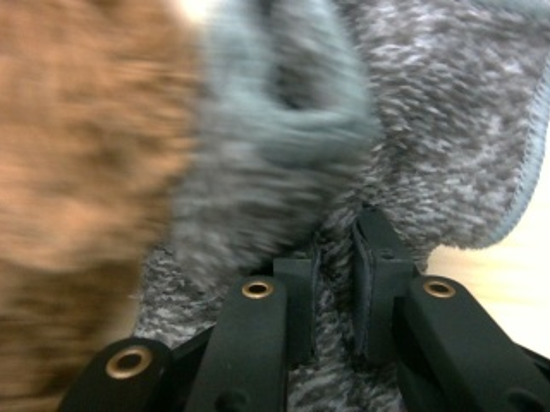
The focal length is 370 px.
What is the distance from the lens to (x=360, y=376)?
8.9cm

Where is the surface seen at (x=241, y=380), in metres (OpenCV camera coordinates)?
(-0.004, 0.023, 0.050)

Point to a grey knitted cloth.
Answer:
[446, 129]

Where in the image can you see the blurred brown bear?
(33, 172)

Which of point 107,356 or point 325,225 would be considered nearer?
point 107,356

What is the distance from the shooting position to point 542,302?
0.139 meters

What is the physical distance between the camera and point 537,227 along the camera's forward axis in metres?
0.146

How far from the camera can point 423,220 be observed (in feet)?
0.314

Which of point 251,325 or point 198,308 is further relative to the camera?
point 198,308

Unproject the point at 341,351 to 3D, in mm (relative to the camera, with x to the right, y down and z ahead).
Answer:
(16, 35, 89)

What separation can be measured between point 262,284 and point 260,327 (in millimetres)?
13

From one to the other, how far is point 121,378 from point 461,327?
0.053m

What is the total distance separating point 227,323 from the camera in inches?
2.44

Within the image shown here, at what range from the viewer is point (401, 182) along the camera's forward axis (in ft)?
0.320

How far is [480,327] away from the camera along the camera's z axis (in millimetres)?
59

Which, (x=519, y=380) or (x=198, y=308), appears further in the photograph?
(x=198, y=308)

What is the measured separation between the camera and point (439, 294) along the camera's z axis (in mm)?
68

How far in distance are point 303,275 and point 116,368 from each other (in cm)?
3.7
